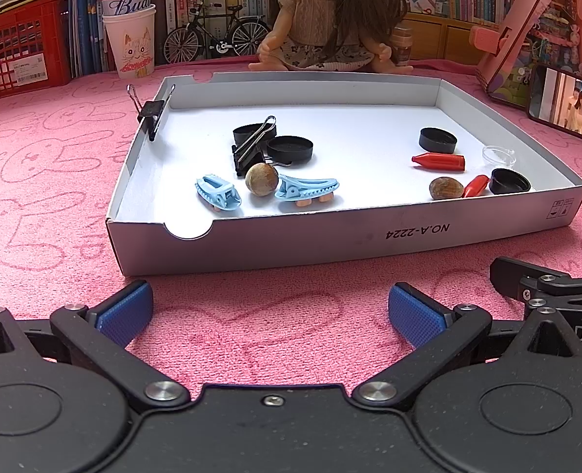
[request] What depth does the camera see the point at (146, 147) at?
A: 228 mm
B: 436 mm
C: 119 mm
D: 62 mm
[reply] A
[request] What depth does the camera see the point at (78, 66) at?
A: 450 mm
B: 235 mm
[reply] A
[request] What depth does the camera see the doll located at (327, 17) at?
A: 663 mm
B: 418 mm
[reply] B
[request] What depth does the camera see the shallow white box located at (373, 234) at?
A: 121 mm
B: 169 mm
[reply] B
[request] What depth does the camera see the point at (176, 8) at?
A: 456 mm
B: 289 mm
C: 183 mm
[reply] A
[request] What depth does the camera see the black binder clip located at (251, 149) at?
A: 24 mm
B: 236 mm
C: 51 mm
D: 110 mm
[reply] B
